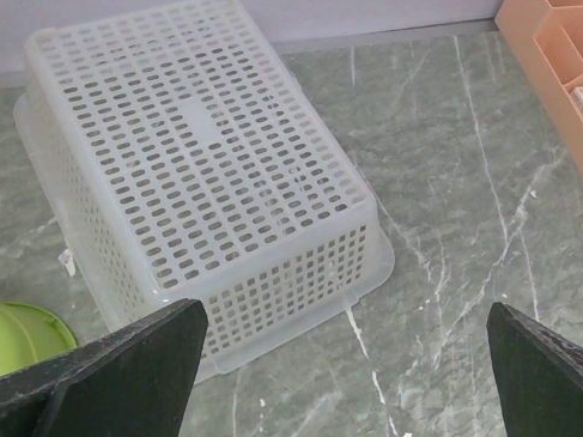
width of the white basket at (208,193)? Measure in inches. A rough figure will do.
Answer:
I'd put it at 10 in.
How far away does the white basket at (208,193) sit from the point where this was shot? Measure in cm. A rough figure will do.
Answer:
Approximately 40 cm.
